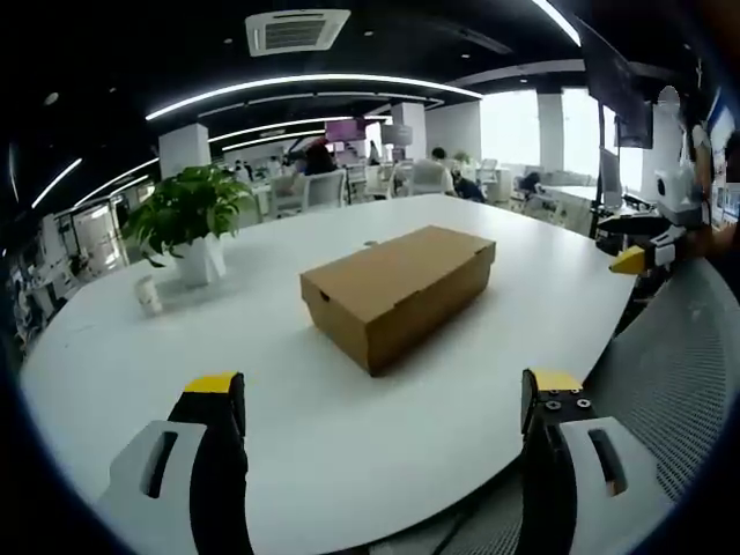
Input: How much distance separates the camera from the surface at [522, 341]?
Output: 30.2 centimeters
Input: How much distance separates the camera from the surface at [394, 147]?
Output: 369.9 centimeters
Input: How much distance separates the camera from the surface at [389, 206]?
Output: 111.9 centimeters
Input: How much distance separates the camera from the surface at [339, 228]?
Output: 84.8 centimeters
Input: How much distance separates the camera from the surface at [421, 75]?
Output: 415.4 centimeters
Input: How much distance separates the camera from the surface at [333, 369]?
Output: 29.5 centimeters
